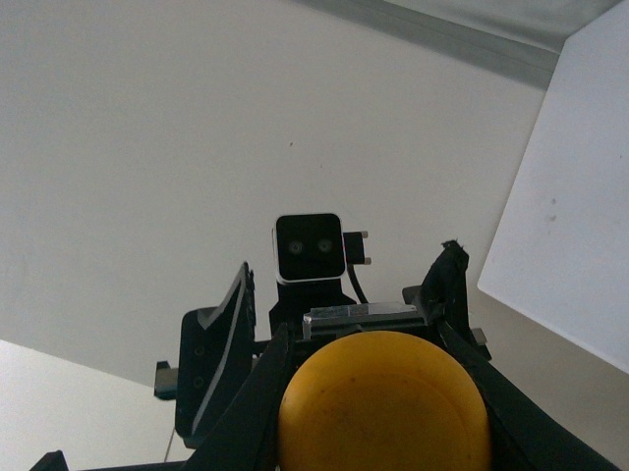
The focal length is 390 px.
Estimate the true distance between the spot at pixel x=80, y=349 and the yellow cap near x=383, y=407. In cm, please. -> Around 90.5 cm.
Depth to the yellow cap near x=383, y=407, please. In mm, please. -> Close to 64 mm.
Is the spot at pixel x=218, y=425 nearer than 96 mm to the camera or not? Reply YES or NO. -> YES
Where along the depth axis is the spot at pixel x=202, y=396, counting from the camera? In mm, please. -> Around 199 mm.
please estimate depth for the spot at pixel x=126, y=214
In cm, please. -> Estimated at 76.2 cm.
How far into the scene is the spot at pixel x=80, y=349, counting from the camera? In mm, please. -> Approximately 796 mm.
